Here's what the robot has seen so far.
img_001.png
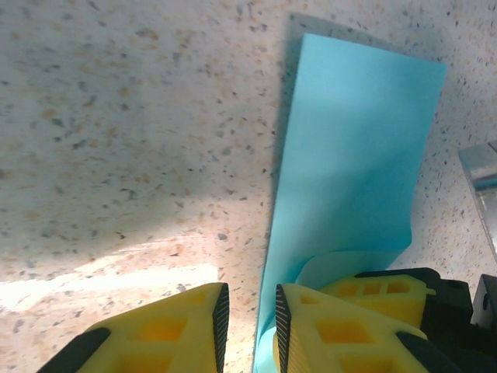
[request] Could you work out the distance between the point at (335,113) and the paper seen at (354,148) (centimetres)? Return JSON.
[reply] {"result_cm": 2.0}
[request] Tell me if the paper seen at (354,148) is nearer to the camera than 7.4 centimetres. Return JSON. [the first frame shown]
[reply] {"result": false}
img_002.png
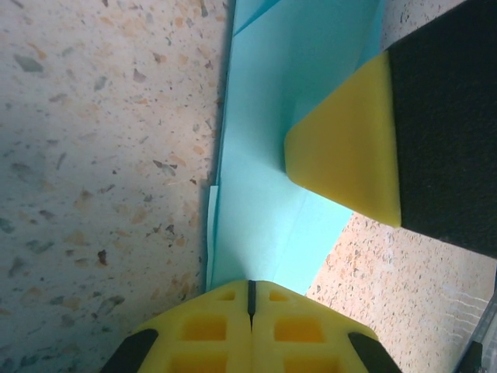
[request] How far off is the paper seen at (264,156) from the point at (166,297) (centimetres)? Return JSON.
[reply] {"result_cm": 5.1}
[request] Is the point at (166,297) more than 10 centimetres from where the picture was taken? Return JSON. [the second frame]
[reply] {"result": false}
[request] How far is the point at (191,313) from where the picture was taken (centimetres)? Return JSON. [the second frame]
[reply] {"result_cm": 7.0}
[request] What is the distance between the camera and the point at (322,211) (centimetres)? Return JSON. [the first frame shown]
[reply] {"result_cm": 14.3}
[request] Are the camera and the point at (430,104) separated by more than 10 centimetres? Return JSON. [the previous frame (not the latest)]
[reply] {"result": true}
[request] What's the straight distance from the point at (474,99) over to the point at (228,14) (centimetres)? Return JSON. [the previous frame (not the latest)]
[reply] {"result_cm": 15.4}
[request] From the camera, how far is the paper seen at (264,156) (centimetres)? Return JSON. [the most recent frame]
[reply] {"result_cm": 9.8}
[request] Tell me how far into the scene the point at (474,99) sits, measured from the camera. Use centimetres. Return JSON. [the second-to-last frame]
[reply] {"result_cm": 17.1}
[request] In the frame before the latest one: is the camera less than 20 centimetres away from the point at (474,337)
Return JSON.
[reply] {"result": true}
